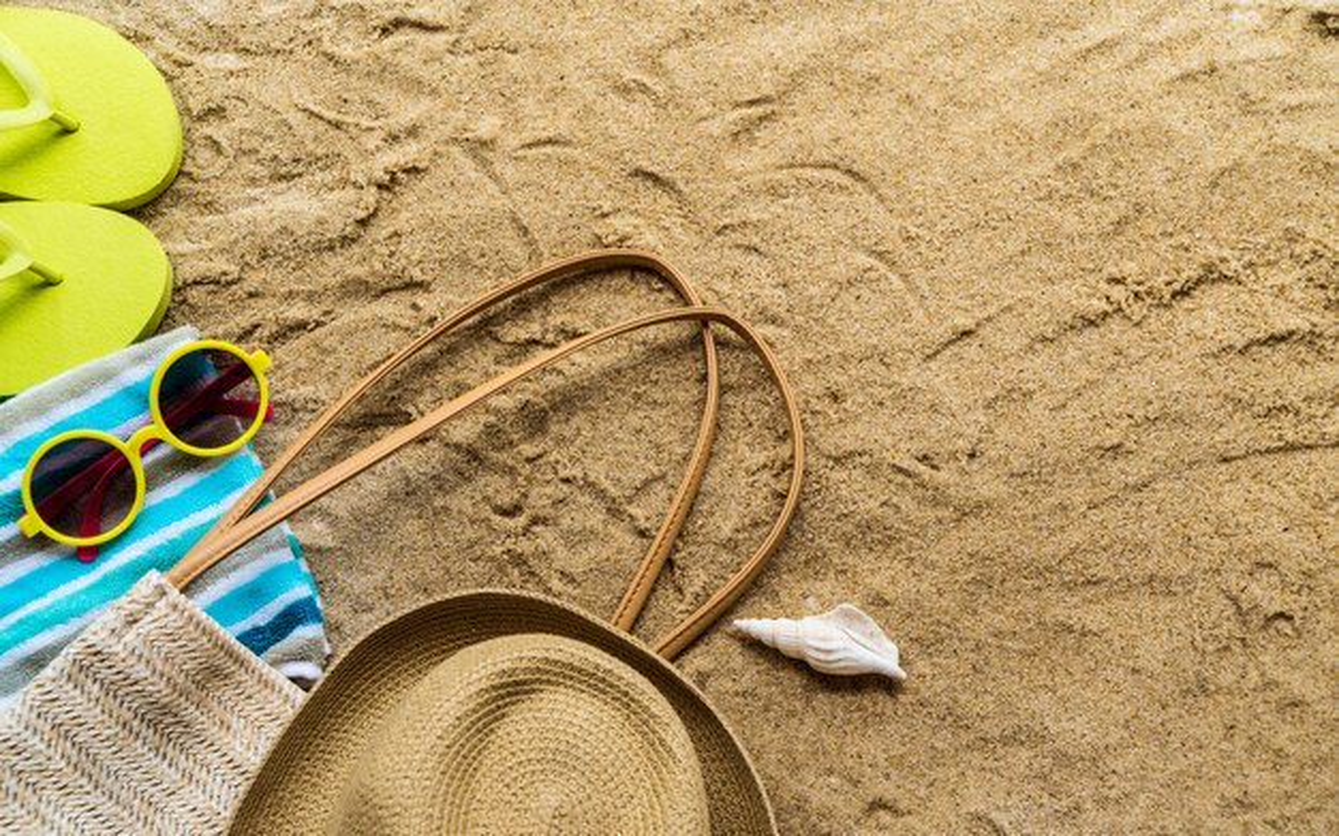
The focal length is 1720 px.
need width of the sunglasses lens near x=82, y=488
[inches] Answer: I'd say 1.9 in.
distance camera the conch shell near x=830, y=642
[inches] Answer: I'd estimate 31.3 in.
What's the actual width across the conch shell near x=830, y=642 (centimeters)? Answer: About 3.2 cm.
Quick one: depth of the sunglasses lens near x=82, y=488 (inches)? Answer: Its depth is about 31.7 in.
